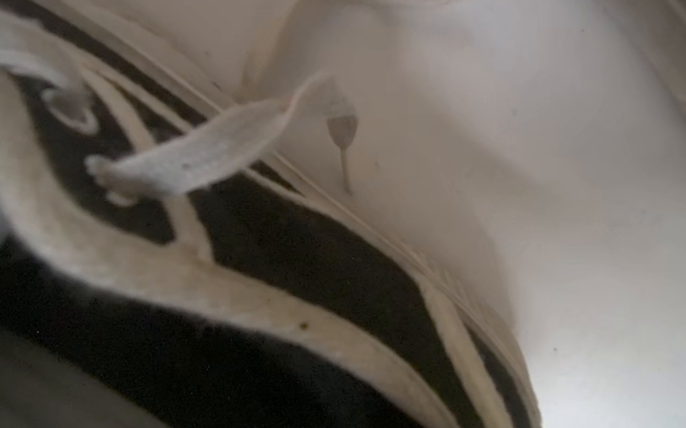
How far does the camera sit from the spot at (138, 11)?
147 millimetres

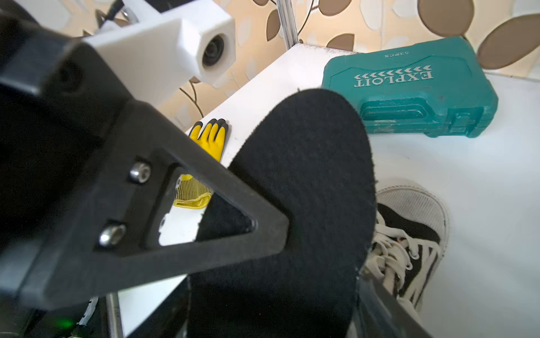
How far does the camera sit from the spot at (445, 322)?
187 millimetres

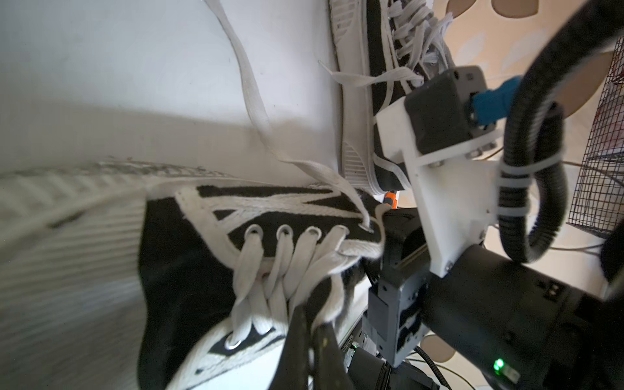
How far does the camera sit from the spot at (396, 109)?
129 millimetres

